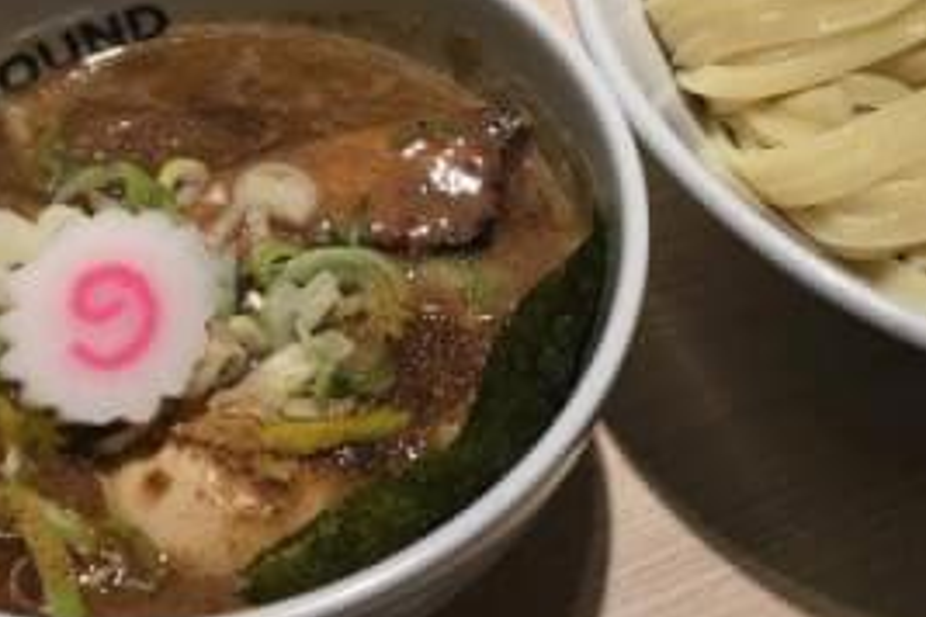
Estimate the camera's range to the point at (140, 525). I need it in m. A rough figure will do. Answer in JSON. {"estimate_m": 0.42}
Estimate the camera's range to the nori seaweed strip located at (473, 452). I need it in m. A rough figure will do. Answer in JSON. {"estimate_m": 0.41}
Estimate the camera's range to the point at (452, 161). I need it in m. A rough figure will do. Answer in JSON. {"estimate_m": 0.46}
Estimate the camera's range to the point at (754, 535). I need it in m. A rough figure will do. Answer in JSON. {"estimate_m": 0.47}
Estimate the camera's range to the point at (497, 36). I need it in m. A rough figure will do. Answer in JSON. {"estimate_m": 0.45}
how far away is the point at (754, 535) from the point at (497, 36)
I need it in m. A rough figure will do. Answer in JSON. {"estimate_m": 0.11}
